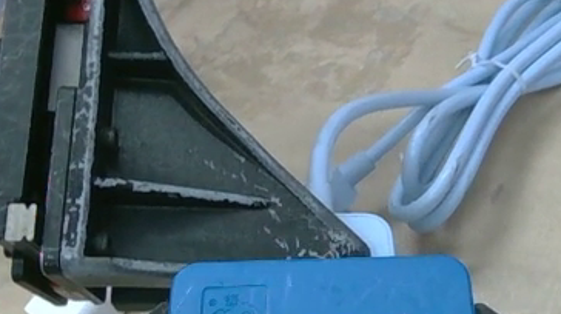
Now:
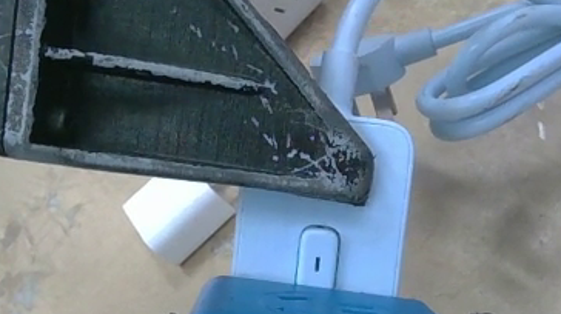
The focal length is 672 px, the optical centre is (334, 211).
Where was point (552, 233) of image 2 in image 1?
[434, 238]
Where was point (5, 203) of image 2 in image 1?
out of view
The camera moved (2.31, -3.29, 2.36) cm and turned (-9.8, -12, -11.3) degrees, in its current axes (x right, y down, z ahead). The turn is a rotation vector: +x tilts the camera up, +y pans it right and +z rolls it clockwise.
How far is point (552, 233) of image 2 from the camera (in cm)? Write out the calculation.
Same point in image 1: (434, 238)
Lens distortion: small
Corrected for the turn = (434, 238) rotated by (9.8, 12, 11.3) degrees = (589, 156)
Parallax in y = 156 − 233 = -77 px
Pixels from centre = 156 − 211 = -55 px
Depth = (focal length × move down − pixels from centre × move ahead) / parallax = (672 × (-3.29) − (-55) × 2.36) / (-77) = (-2210.88 − (-129.8)) / (-77) = -2081.08 / (-77) = 27.0 cm
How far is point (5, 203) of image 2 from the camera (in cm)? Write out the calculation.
Same point in image 1: out of view, so can't triangulate
Depth by eye ≈ 43.1 cm
